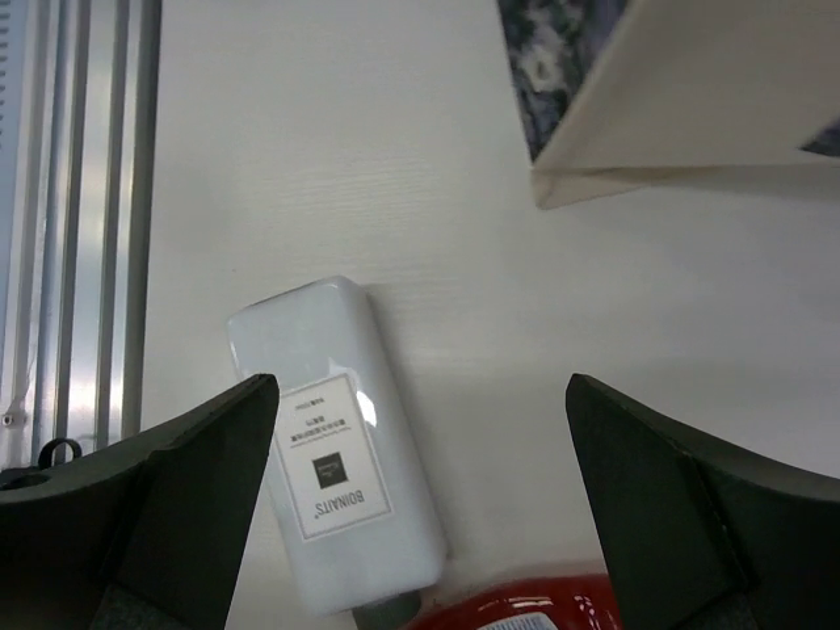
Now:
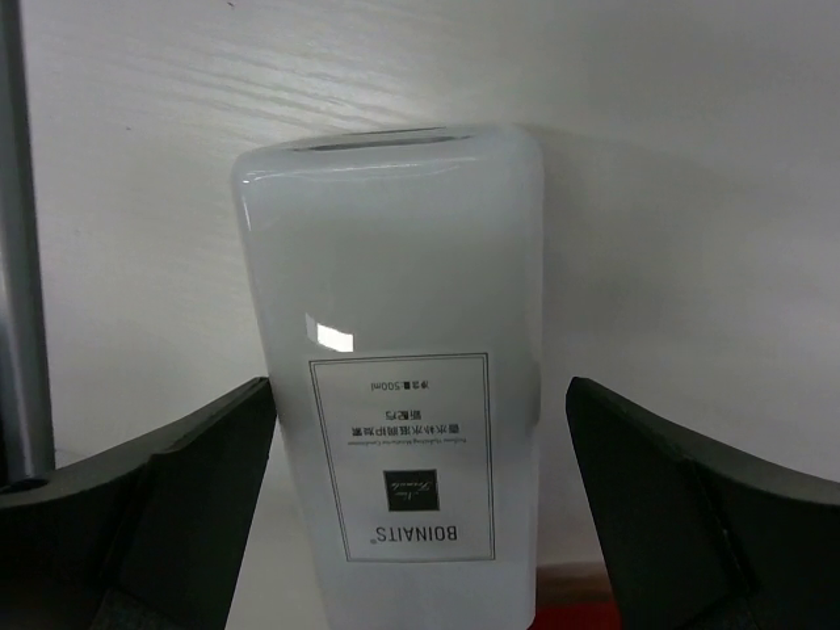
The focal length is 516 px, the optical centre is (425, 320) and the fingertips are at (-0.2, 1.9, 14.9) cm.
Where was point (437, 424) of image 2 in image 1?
[333, 421]
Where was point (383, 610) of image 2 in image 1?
[334, 577]
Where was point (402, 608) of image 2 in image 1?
[345, 571]
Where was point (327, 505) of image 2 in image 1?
[286, 496]
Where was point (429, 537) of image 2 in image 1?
[347, 503]
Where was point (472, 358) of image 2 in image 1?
[340, 378]
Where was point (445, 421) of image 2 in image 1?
[336, 419]
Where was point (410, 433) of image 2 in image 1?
[320, 431]
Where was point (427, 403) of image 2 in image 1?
[325, 410]
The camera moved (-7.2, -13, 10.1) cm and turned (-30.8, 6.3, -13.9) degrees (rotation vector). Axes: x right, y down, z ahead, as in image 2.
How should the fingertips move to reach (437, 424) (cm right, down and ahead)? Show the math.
In image 1: (333, 421)
Lens distortion: small
Without the rotation = (333, 421) rotated by (30.8, -6.3, 13.9) degrees = (278, 100)
Shift in y = 100 − 424 = -324 px
Pixels from centre = 100 − 320 = -220 px
Depth = (focal length × move down − pixels from centre × move ahead) / shift = (516 × (-13) − (-220) × 10.1) / (-324) = (-6708 − (-2222)) / (-324) = -4486 / (-324) = 13.8 cm
Right of the camera = (x − centre x) × depth / focal length = (437 − 425) × 13.8 / 516 = 0.3 cm
Down from the camera = (y − centre y) × depth / focal length = (424 − 320) × 13.8 / 516 = 2.8 cm
Offset = (right, down, depth) − fingertips = (0.3, 2.8, 13.8) − (-0.2, 1.9, 14.9) = (0.5, 0.9, -1.1) cm
Between the fingers? yes
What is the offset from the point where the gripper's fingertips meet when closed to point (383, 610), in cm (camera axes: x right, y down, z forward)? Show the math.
In image 1: (334, 577)
Lens distortion: small
Without the rotation = (334, 577) rotated by (30.8, -6.3, 13.9) degrees = (262, 252)
Shift in y = 252 − 610 = -358 px
Pixels from centre = 252 − 320 = -68 px
Depth = (focal length × move down − pixels from centre × move ahead) / shift = (516 × (-13) − (-68) × 10.1) / (-358) = (-6708 − (-686.8)) / (-358) = -6021.2 / (-358) = 16.8 cm
Right of the camera ≈ -1.4 cm
Down from the camera ≈ 9.6 cm
Offset = (right, down, depth) − fingertips = (-1.4, 9.6, 16.8) − (-0.2, 1.9, 14.9) = (-1.2, 7.7, 1.9) cm
Between the fingers? no
